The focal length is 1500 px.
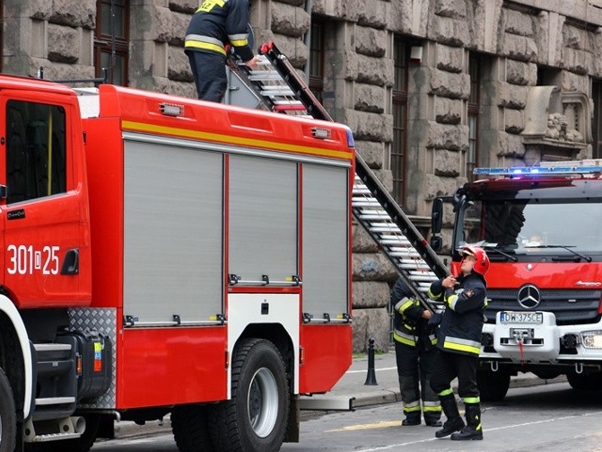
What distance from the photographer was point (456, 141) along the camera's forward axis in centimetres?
2766

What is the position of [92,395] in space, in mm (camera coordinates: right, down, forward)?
(-1455, 1186, 10531)

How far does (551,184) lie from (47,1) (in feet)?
21.1

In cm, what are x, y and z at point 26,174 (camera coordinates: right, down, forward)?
(-182, -34, 997)

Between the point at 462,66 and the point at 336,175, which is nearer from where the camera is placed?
the point at 336,175

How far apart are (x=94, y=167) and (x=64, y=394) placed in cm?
161

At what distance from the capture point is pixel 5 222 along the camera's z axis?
9.72 m

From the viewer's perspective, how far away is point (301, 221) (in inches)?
503

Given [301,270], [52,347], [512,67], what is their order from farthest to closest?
[512,67] → [301,270] → [52,347]

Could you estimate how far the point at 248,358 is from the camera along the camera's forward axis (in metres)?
12.0

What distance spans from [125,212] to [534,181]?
27.3 feet

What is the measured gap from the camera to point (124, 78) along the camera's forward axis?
20.4 meters

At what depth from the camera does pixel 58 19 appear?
18.4 metres

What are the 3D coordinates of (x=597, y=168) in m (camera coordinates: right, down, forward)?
(3.63, -0.70, 18.41)

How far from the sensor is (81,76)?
18.8 m

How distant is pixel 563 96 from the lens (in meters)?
31.1

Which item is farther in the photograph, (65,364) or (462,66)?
(462,66)

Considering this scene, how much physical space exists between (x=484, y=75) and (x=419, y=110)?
2962 mm

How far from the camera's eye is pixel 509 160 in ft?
96.7

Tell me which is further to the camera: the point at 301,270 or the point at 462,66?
the point at 462,66

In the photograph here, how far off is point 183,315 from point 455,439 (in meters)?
3.76

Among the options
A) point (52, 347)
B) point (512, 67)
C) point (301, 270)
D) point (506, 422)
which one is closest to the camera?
point (52, 347)

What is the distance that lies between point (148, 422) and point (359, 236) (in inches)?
371
